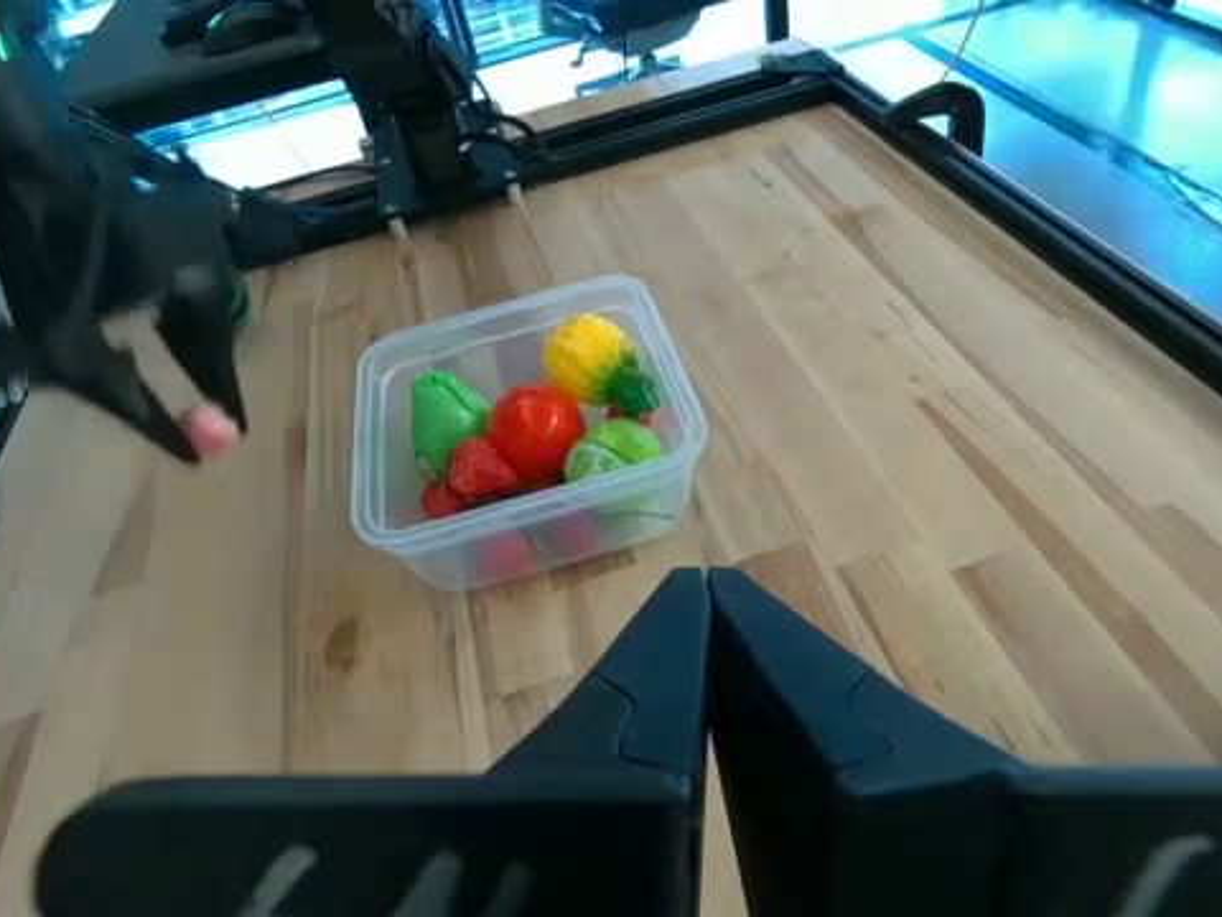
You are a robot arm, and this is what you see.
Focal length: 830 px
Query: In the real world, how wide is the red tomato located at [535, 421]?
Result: The real-world width of the red tomato located at [535, 421] is close to 4.7 cm.
